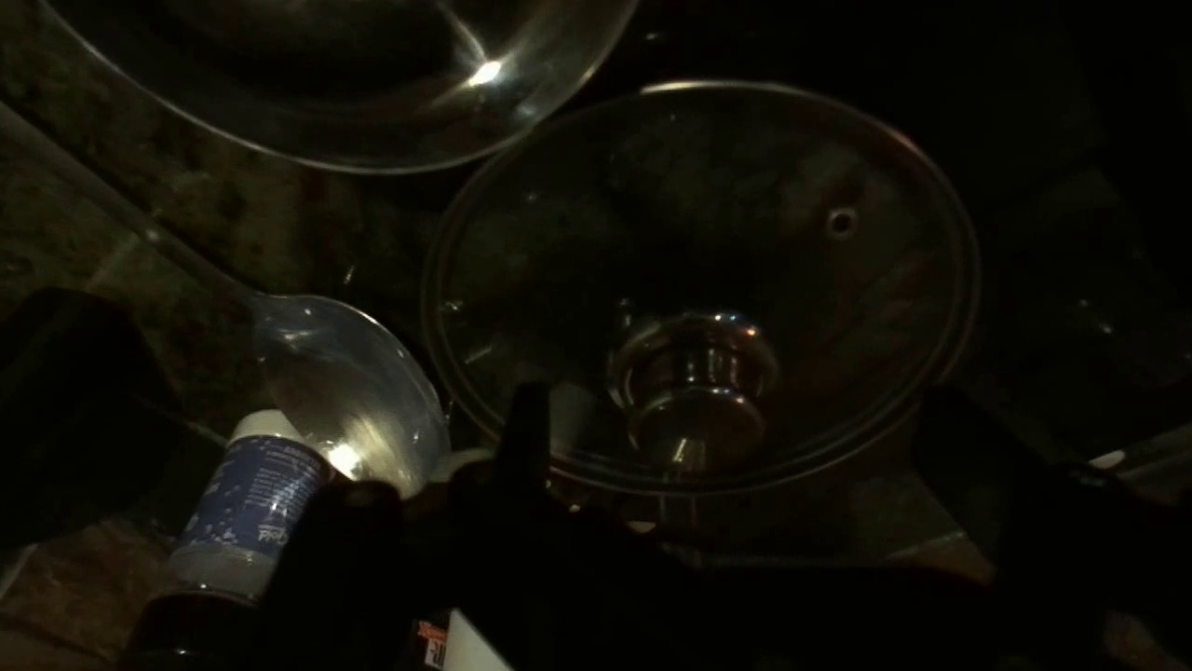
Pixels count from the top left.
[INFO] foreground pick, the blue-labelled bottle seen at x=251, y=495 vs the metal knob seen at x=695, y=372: the metal knob
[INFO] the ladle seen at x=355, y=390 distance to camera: 25.6 cm
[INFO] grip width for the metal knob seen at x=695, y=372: 5.2 cm
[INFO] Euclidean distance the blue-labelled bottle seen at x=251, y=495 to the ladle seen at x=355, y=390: 5.7 cm
